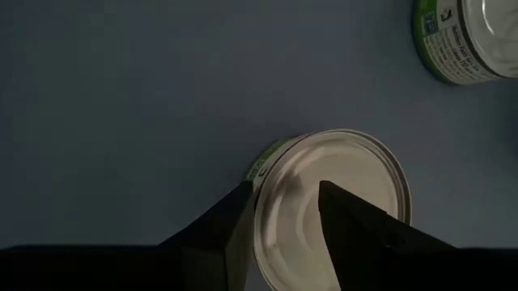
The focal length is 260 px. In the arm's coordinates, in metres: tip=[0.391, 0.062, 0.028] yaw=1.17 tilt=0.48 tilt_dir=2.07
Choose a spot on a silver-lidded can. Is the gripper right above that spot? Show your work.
Silver-lidded can: pixel (338, 156)
Where the gripper would land: (280, 189)
Gap right in the picture ≈ 0.030 m
Gap up in the picture ≈ 0.015 m
Picture right, in the arm's axes = (cos(yaw), sin(yaw)) = (cos(1.17), sin(1.17)) = (0.390, 0.921)
Picture up, in the arm's axes = (-sin(yaw), cos(yaw)) = (-0.921, 0.390)
Move = gap right * picture right + gap up * picture up = 0.030 * (0.390, 0.921) + 0.015 * (-0.921, 0.390) = (-0.002, 0.033) m
Target = tip + move = (0.391, 0.062) + (-0.002, 0.033) = (0.389, 0.095) m
Distance to move = sqrt((-0.002)^2 + 0.033^2) = 0.033 m
Lined up (within 0.02 m)? 0.033 >= 0.02, so no
